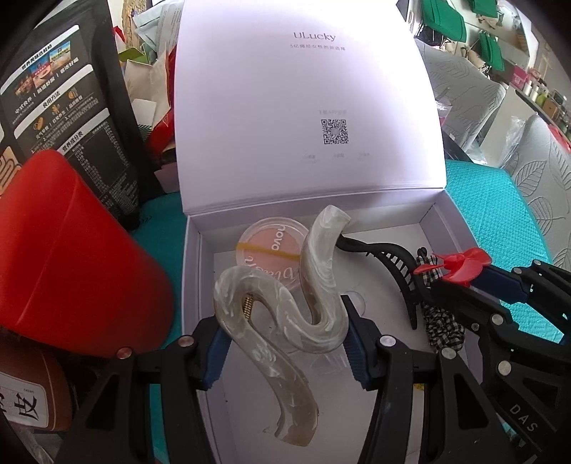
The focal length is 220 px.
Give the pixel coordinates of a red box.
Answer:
[71, 257]

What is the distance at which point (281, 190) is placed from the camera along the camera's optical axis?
0.472 feet

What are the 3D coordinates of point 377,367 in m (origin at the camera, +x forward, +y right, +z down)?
(0.066, 0.034, 0.046)

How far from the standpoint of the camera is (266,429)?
11.5 cm

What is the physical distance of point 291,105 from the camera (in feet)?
0.424

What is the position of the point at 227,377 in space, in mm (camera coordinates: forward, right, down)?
(135, -42, 100)

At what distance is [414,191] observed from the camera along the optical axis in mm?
157

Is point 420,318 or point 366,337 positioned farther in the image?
point 420,318

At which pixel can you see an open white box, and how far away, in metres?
(192, 271), 0.132 metres

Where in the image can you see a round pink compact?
(271,257)

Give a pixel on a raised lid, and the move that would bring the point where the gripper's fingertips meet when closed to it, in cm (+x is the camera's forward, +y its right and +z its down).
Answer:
(306, 106), offset (0.0, 1.6, -12.8)

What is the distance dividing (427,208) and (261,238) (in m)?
0.162

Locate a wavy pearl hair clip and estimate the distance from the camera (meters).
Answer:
(317, 285), 0.098 meters

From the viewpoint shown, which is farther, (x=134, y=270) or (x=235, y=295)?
(x=134, y=270)

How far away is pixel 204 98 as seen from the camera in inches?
4.80

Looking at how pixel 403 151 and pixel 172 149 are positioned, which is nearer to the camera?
pixel 403 151

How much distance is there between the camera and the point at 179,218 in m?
0.213

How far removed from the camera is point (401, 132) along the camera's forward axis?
14.1cm

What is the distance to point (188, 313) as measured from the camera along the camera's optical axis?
113 mm

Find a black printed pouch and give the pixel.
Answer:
[64, 118]

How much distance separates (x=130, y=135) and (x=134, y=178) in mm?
45

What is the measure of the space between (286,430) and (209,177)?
0.150m

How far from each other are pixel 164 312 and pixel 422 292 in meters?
0.195
